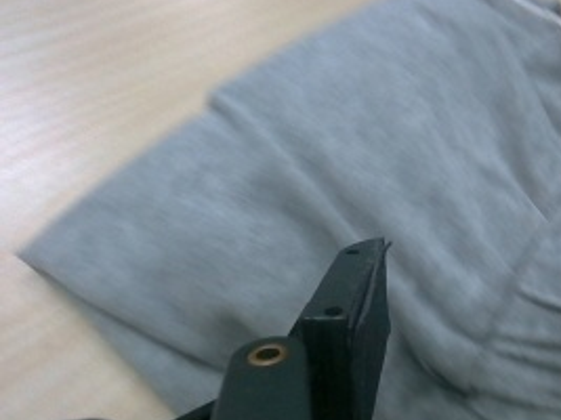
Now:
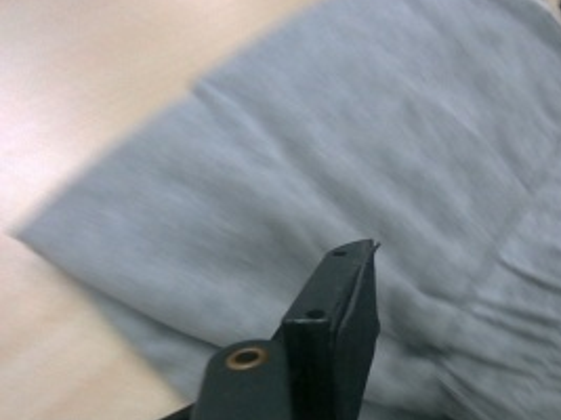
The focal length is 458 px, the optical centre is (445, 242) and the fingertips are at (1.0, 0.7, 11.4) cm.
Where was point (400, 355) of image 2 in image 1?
[427, 398]
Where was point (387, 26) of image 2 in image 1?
[405, 42]
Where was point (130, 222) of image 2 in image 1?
[144, 237]
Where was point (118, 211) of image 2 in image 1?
[133, 224]
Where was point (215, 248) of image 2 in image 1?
[230, 269]
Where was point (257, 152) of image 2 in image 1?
[275, 167]
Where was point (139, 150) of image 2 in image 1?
[153, 159]
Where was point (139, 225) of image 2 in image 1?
[153, 241]
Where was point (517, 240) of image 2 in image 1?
[537, 269]
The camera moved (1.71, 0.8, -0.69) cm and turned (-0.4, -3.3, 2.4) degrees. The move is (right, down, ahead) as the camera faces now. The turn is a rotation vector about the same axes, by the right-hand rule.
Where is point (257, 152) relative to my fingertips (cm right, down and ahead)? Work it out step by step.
In image 1: (275, 167)
Lens distortion: small
Without the rotation = (275, 167) rotated by (0.4, 3.3, -2.4) degrees = (301, 172)
Shift in x = 301 - 257 = 44 px
Pixels from centre = 301 - 445 = -144 px
Depth = (focal length * move right - pixels from centre * move ahead) / shift = (458 * 1.71 - (-144) * (-0.69)) / 44 = (783.18 - 99.36) / 44 = 683.82 / 44 = 15.5 cm
Right of the camera = (x - centre x) * depth / focal length = (257 - 445) * 15.5 / 458 = -6.4 cm
Down from the camera = (y - centre y) * depth / focal length = (152 - 242) * 15.5 / 458 = -3.0 cm
From the fingertips = (right, down, depth) - fingertips = (-6.4, -3.0, 15.5) - (1.0, 0.7, 11.4) = (-7.4, -3.7, 4.1) cm
Between the fingers? no
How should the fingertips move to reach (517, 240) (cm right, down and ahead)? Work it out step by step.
In image 1: (537, 269)
Lens distortion: small
Without the rotation = (537, 269) rotated by (0.4, 3.3, -2.4) degrees = (566, 262)
Shift in x = 566 - 517 = 49 px
Pixels from centre = 566 - 445 = 121 px
Depth = (focal length * move right - pixels from centre * move ahead) / shift = (458 * 1.71 - 121 * (-0.69)) / 49 = (783.18 - (-83.49)) / 49 = 866.67 / 49 = 17.7 cm
Right of the camera = (x - centre x) * depth / focal length = (517 - 445) * 17.7 / 458 = 2.8 cm
Down from the camera = (y - centre y) * depth / focal length = (240 - 242) * 17.7 / 458 = -0.1 cm
From the fingertips = (right, down, depth) - fingertips = (2.8, -0.1, 17.7) - (1.0, 0.7, 11.4) = (1.8, -0.8, 6.3) cm
Between the fingers? no
